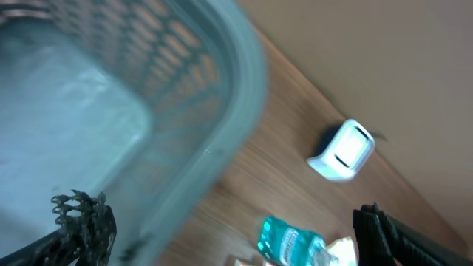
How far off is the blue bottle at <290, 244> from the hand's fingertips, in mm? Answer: Around 356 millimetres to the blue bottle at <290, 244>.
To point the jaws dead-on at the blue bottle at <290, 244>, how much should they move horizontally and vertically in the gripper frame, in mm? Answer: It's 90 millimetres right and 274 millimetres down.
